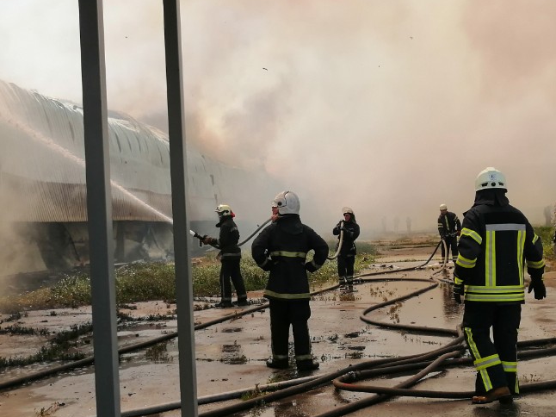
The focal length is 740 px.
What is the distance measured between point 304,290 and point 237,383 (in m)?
1.17

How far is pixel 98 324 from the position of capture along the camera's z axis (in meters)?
2.88

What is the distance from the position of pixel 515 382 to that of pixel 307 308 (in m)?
2.39

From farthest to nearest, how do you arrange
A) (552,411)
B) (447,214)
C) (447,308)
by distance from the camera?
(447,214), (447,308), (552,411)

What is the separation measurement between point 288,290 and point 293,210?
84 centimetres

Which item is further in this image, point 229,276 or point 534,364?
point 229,276

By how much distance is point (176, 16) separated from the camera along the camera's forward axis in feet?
13.2

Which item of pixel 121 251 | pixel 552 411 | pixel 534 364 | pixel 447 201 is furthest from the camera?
pixel 447 201

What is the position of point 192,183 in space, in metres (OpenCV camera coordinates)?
(-4.47, -1.26, 38.89)

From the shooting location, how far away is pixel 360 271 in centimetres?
2081

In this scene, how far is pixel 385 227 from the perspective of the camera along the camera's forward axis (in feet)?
224

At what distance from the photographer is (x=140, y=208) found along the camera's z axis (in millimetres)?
25436

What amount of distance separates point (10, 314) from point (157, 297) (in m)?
3.45

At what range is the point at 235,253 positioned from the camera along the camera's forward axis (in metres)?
13.9

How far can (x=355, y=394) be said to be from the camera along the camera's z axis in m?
6.29

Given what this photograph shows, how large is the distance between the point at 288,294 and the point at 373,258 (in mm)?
21415

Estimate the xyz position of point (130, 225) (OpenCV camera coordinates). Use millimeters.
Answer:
(-5698, 662, 28747)

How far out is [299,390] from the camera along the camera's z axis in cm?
622

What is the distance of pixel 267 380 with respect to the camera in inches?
277

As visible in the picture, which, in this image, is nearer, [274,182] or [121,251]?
[121,251]

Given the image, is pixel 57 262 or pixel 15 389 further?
pixel 57 262

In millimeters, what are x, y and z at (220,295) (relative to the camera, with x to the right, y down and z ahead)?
(-1220, 1873, 15829)

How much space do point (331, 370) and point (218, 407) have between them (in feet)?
5.72
